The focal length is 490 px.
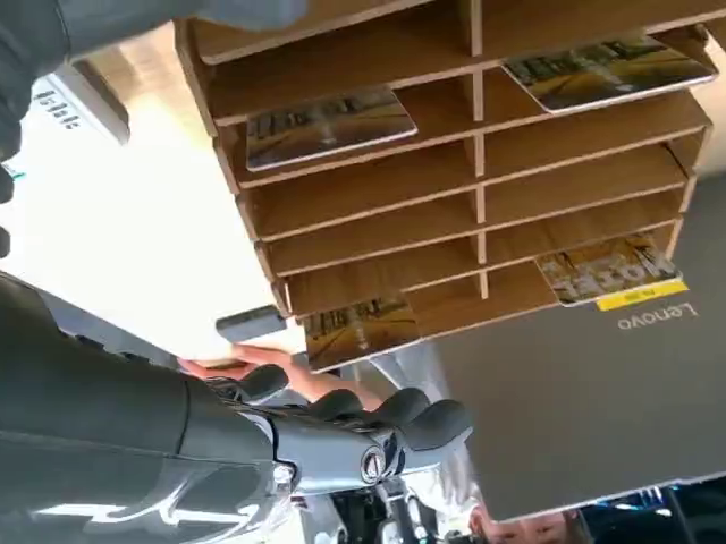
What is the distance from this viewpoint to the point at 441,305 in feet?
0.883

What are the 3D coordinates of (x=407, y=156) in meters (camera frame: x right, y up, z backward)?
(0.020, 0.051, -0.220)

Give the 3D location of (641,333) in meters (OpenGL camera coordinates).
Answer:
(0.220, -0.049, -0.396)

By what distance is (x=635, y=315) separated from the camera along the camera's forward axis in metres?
0.407

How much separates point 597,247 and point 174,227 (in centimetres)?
28.4

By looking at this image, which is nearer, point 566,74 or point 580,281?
point 566,74

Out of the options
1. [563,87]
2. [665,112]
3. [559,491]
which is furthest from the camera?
[559,491]

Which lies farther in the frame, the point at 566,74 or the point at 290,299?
the point at 290,299

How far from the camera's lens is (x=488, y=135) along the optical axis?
21.8 centimetres

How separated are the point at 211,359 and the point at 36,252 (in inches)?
12.72

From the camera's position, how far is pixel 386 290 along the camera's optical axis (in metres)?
0.248

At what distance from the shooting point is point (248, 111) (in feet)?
0.567

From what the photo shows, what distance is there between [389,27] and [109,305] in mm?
378

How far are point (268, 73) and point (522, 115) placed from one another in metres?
0.098

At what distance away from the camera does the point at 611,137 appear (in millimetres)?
212

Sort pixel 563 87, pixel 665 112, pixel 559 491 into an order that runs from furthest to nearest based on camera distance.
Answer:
1. pixel 559 491
2. pixel 665 112
3. pixel 563 87

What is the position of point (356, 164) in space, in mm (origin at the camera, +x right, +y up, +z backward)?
(-3, 48, -221)

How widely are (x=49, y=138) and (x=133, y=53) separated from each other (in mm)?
59

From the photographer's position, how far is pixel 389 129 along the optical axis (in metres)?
0.153

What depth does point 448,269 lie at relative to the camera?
24.7cm

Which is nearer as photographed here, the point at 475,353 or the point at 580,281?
the point at 580,281

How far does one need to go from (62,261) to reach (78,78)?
0.200 meters

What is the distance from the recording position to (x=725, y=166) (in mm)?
476
